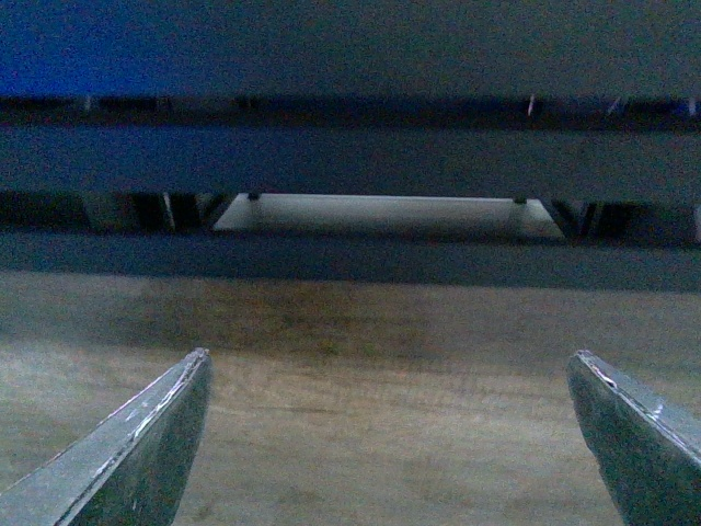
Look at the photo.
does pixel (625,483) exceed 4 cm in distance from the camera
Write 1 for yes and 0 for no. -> 1
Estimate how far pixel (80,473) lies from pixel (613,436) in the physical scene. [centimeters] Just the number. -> 9.3
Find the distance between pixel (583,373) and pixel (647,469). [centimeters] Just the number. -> 2.2
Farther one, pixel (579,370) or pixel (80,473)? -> pixel (579,370)
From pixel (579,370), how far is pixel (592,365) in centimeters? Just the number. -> 0.4
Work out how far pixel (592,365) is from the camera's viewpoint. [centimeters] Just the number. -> 9.2
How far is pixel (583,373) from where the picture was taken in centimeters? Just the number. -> 9.4
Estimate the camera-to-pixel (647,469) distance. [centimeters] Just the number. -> 7.7
